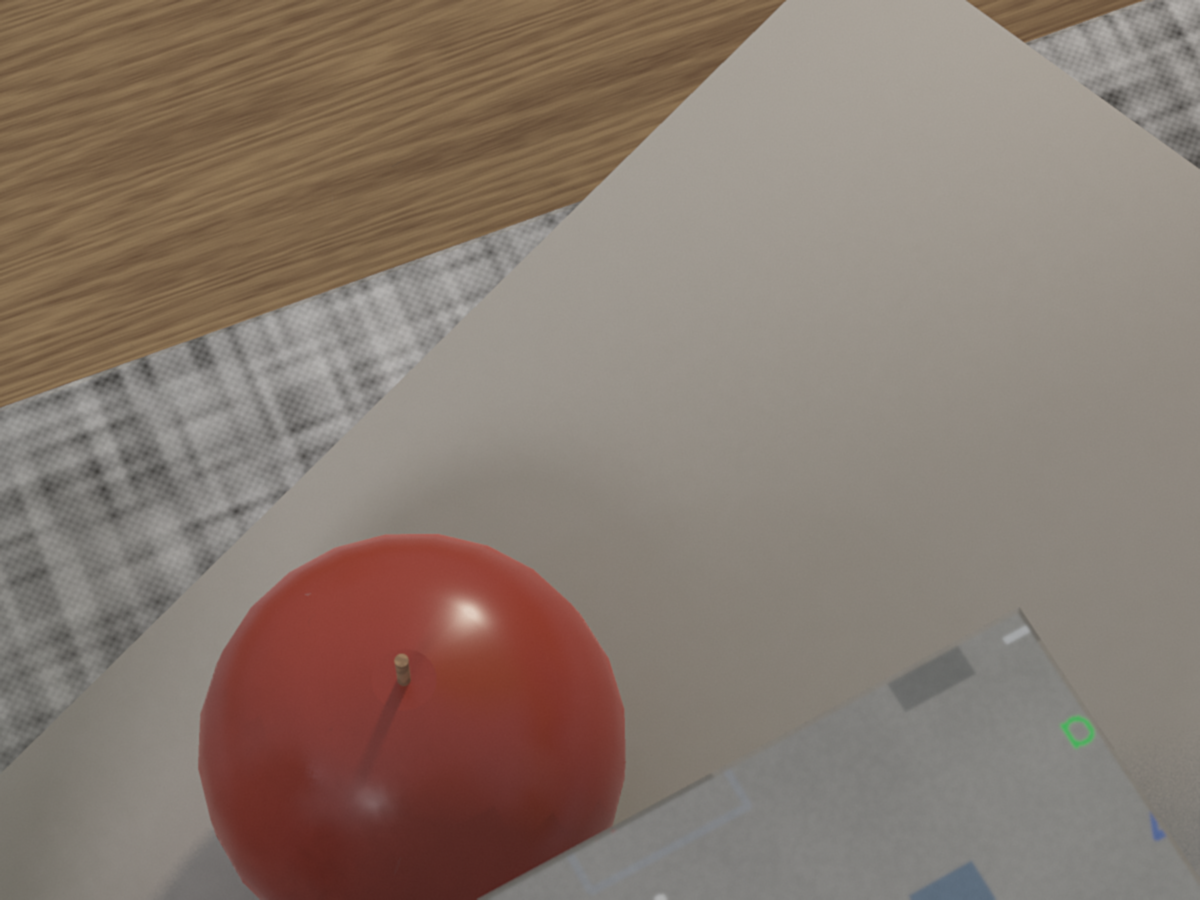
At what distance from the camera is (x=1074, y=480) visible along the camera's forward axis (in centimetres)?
64.4

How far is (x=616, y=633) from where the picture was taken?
627mm

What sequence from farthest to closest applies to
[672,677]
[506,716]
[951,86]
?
[951,86], [672,677], [506,716]

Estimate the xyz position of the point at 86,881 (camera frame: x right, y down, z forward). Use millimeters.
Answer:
(-106, 89, 603)

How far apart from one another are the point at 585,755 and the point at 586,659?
0.064 feet

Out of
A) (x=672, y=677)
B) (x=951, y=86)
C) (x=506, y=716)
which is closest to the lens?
(x=506, y=716)

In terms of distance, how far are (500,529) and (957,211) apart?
131 mm

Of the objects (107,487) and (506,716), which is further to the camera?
(107,487)

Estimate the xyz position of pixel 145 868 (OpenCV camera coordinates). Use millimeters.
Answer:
(-94, 87, 604)

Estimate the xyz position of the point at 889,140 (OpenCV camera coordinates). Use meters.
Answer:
(0.067, -0.072, 0.679)

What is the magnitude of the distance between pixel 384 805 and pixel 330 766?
1.2 cm

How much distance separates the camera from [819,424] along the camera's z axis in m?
0.648

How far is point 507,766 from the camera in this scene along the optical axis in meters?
0.540

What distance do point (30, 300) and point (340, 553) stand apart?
92.8cm

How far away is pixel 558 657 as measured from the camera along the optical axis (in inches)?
21.78

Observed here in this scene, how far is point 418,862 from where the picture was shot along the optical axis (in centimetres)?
53.8

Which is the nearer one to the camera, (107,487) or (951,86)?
(107,487)

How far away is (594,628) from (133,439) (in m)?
0.111

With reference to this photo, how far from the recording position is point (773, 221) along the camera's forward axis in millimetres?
669

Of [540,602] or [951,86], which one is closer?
[540,602]

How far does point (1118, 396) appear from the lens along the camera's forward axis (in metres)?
0.652

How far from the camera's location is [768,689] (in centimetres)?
62.2
